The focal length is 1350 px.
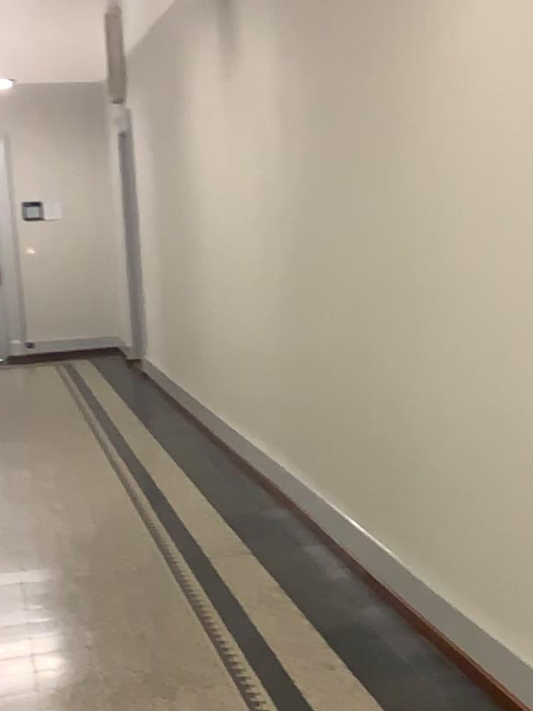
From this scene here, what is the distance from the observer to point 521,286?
3.76 metres

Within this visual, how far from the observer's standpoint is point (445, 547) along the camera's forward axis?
4.53 meters

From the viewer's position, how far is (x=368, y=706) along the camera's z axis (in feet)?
13.5

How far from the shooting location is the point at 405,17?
463 cm

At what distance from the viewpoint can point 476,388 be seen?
413 cm
